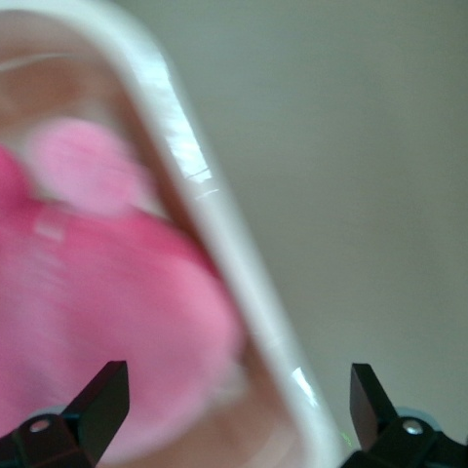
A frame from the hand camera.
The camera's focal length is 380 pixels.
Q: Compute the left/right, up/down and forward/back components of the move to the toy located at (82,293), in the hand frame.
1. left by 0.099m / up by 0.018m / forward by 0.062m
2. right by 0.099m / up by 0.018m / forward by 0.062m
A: 1
